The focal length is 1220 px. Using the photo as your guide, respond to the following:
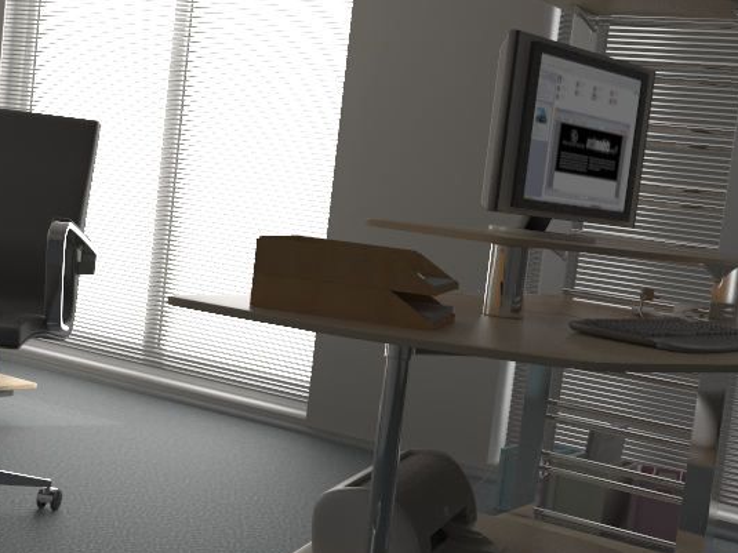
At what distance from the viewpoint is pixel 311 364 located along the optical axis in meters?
4.92

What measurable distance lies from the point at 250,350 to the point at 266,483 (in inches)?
51.4

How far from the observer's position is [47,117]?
3.45 m

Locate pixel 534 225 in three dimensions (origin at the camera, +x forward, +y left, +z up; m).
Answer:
(2.78, -0.38, 0.12)

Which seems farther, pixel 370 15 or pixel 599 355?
pixel 370 15

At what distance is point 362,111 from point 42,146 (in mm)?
1456

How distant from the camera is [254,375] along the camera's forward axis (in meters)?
4.92

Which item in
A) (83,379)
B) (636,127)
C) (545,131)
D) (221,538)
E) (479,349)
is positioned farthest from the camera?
(83,379)

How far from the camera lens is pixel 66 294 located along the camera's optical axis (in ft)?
11.1

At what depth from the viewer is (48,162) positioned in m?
3.41

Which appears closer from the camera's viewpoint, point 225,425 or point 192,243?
point 225,425

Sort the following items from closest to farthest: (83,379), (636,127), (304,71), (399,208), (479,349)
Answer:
(479,349) → (636,127) → (399,208) → (304,71) → (83,379)

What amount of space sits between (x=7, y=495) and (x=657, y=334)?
2.02 m

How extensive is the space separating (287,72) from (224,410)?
53.3 inches

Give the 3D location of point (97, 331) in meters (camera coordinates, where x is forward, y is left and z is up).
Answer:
(5.59, 1.22, -0.25)

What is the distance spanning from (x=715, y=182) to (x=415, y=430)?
139cm

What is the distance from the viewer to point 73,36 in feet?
18.6

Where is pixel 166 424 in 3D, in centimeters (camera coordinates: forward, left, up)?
(459, 75, -55)

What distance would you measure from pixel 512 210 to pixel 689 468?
87 cm

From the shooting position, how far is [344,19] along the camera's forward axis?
4.85m

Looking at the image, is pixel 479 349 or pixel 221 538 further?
pixel 221 538

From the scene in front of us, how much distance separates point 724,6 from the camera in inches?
109

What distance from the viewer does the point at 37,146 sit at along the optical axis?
343 centimetres
